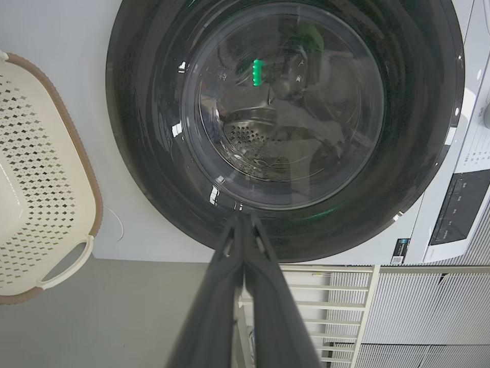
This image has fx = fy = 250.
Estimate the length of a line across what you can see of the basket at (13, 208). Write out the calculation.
Actual size ≈ 30.7 cm
Edges: (13, 54), (13, 303)
Size in pixels = 303 - 54 = 249 px
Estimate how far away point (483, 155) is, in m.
0.354
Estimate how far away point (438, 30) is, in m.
0.275
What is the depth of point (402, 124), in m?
0.336
